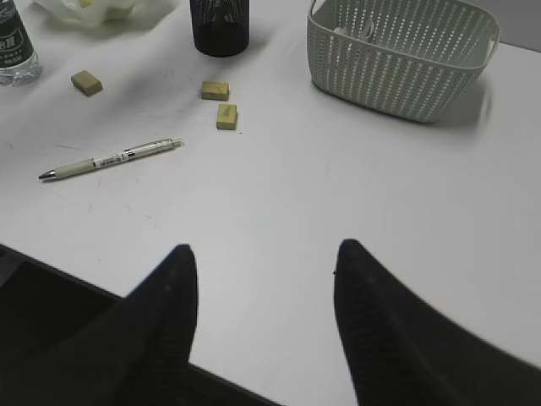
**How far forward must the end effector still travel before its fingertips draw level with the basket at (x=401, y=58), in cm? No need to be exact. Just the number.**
35

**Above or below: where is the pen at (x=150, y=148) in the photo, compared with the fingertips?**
Above

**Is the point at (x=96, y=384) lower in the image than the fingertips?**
Yep

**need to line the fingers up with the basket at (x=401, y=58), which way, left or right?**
right

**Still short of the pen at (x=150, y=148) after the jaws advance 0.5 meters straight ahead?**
Nope

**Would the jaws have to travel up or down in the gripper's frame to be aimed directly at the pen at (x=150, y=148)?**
down

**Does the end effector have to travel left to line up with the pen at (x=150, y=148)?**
Yep

